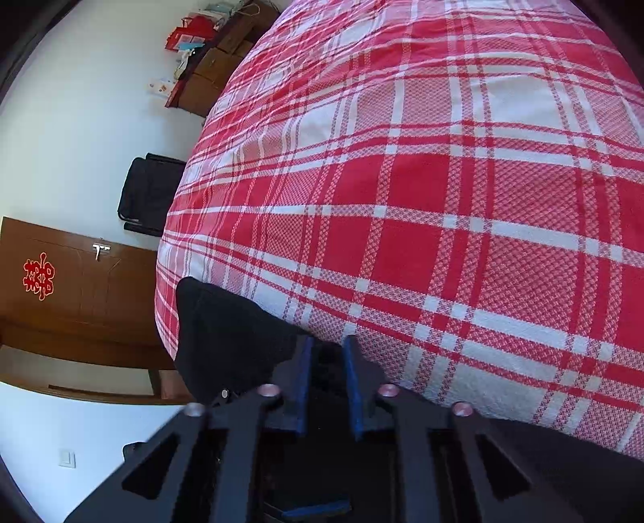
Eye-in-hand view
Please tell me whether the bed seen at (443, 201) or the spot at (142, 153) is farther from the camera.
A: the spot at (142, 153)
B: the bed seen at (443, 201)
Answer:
A
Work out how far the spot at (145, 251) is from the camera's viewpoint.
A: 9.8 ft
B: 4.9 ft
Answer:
B
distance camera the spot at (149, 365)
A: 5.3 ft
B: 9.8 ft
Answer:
A
